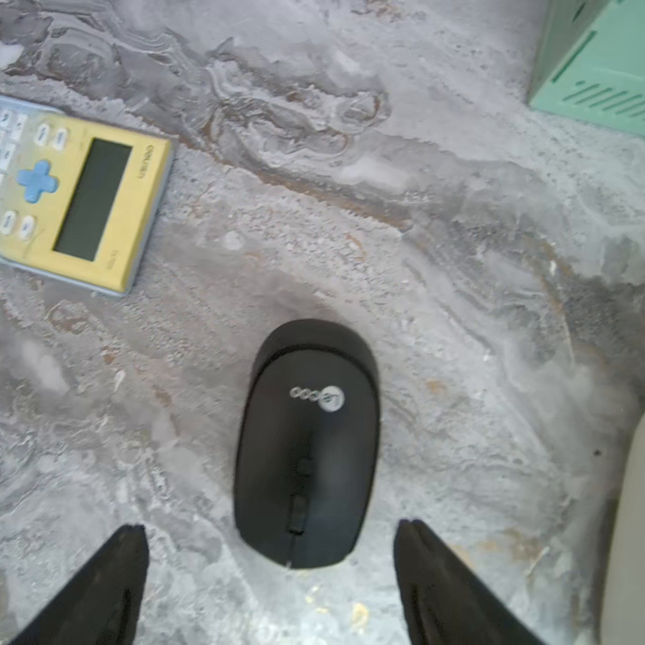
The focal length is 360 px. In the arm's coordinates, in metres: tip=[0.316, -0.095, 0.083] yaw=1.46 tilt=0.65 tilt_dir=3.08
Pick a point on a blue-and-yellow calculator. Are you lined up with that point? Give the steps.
Blue-and-yellow calculator: at (4, 181)
Going straight down, the gripper lands at: (276, 490)
Gap right in the image ≈ -0.136 m
Gap up in the image ≈ 0.134 m
Image right, in the arm's axes = (cos(yaw), sin(yaw)) = (cos(1.46), sin(1.46)) = (0.111, 0.994)
Image up, in the arm's axes = (-sin(yaw), cos(yaw)) = (-0.994, 0.111)
Move = gap right * image right + gap up * image up = -0.136 * (0.111, 0.994) + 0.134 * (-0.994, 0.111) = (-0.148, -0.120) m
Target = tip + move = (0.316, -0.095) + (-0.148, -0.120) = (0.168, -0.215) m
Distance to move = sqrt((-0.148)^2 + (-0.120)^2) = 0.191 m
Lined up (within 0.02 m)? 0.191 >= 0.02, so no
